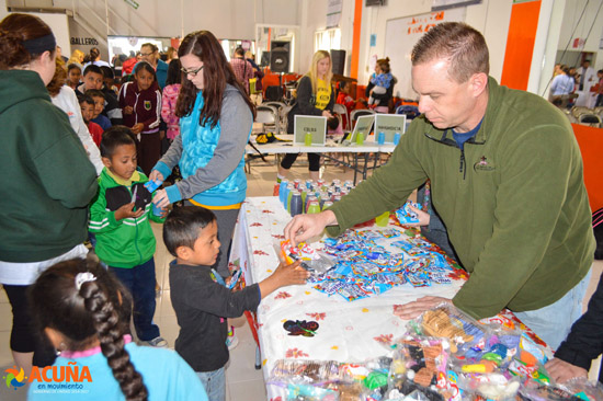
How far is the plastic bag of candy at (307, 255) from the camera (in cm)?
182.6
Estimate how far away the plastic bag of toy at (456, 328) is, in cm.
120.2
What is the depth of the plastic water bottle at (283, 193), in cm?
268.0
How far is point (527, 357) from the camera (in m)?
1.18
